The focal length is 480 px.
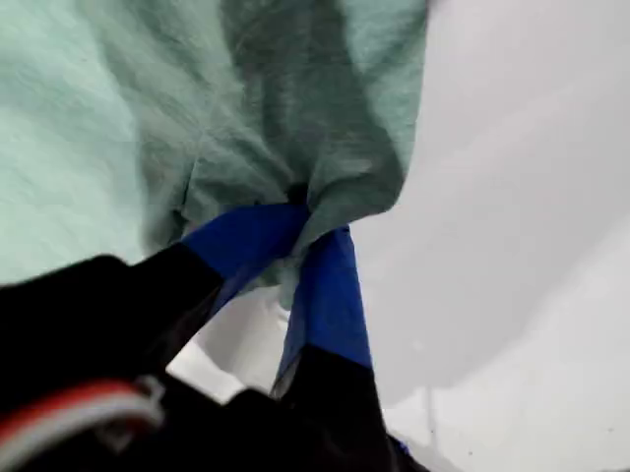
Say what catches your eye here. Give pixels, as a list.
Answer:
- tshirt (118, 118)

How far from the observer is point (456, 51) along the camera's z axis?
0.416ft

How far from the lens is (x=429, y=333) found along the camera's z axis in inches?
8.82

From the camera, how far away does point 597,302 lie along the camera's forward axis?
185 millimetres

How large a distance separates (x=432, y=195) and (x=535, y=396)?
14.0 cm

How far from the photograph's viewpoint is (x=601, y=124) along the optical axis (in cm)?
13.4

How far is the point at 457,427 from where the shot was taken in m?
0.281

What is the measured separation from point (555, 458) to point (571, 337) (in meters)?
0.121

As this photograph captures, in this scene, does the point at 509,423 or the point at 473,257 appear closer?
the point at 473,257

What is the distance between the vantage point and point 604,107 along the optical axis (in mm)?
130

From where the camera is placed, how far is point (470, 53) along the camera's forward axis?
0.127 m

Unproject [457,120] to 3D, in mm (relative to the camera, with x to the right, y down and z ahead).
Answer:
(42, -34, 141)

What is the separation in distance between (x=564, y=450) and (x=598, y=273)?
0.150 meters

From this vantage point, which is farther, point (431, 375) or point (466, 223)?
point (431, 375)

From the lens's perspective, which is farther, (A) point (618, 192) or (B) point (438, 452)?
(B) point (438, 452)

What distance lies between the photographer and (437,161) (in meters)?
0.153

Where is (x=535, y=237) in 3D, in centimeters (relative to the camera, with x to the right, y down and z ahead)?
(7.7, 0.0, 16.8)

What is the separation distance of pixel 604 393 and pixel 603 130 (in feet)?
0.491
